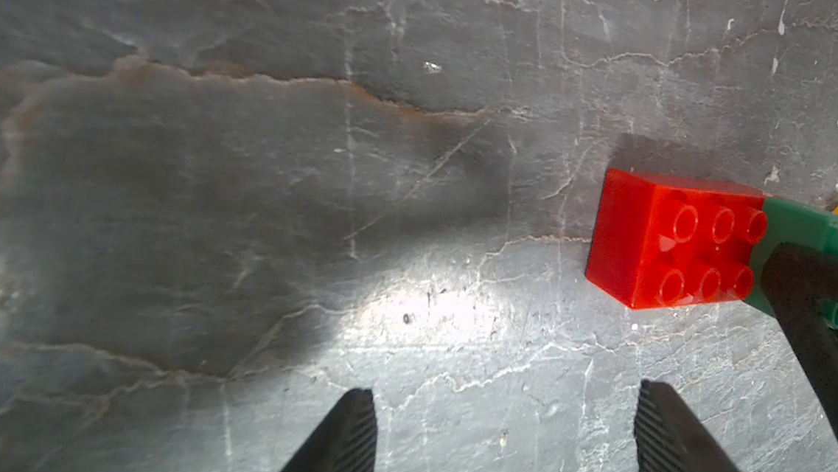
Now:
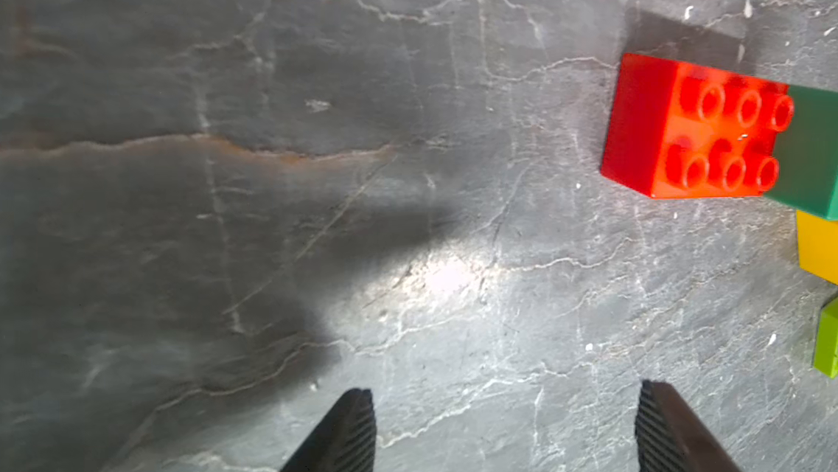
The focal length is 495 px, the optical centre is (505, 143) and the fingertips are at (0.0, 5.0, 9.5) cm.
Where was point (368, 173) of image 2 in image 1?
[465, 132]
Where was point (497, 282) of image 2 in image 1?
[560, 248]
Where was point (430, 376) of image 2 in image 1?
[499, 329]
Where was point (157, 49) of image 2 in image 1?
[323, 6]
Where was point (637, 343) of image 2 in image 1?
[677, 331]
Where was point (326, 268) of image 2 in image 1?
[426, 211]
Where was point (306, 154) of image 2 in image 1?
[420, 108]
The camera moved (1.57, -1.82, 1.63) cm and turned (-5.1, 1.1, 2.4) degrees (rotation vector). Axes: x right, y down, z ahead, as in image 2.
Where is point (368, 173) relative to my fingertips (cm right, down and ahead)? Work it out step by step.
In image 1: (465, 132)
Lens distortion: small
Corrected for the turn = (465, 132) rotated by (5.1, -1.1, -2.4) degrees = (454, 90)
Disparity in x = 454 - 368 = 86 px
Pixels from centre = 454 - 505 = -51 px
Depth = (focal length * move right - pixels from centre * move ahead) / disparity = (495 * 1.57 - (-51) * 1.63) / 86 = (777.15 - (-83.13)) / 86 = 860.28 / 86 = 10.0 cm
Right of the camera = (x - centre x) * depth / focal length = (368 - 505) * 10.0 / 495 = -2.8 cm
Down from the camera = (y - centre y) * depth / focal length = (173 - 143) * 10.0 / 495 = 0.6 cm
Offset = (right, down, depth) - fingertips = (-2.8, 0.6, 10.0) - (0.0, 5.0, 9.5) = (-2.8, -4.4, 0.5) cm
Is that point where the fingertips would close? no
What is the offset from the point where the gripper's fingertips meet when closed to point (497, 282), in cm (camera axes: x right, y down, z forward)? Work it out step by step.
In image 1: (560, 248)
Lens distortion: small
Corrected for the turn = (560, 248) rotated by (5.1, -1.1, -2.4) degrees = (553, 200)
Disparity in y = 200 - 282 = -82 px
Pixels from centre = 200 - 143 = 57 px
Depth = (focal length * move down - pixels from centre * move ahead) / disparity = (495 * (-1.82) - 57 * 1.63) / (-82) = (-900.9 - 92.91) / (-82) = -993.81 / (-82) = 12.1 cm
Right of the camera ~ -0.2 cm
Down from the camera ~ 3.2 cm
Offset = (right, down, depth) - fingertips = (-0.2, 3.2, 12.1) - (0.0, 5.0, 9.5) = (-0.2, -1.8, 2.6) cm
Is that point where the fingertips would close? no
